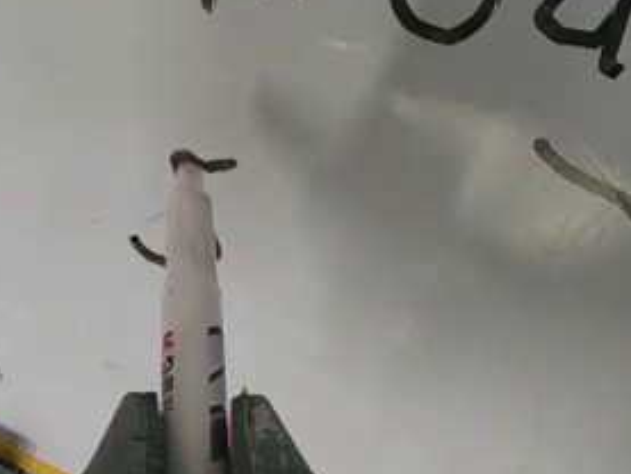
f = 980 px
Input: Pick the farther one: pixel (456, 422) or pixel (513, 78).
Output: pixel (456, 422)
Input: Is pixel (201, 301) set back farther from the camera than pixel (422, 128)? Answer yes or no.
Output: no
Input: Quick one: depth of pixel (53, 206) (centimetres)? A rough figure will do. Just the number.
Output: 24
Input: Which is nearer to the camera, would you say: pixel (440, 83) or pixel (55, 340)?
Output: pixel (440, 83)
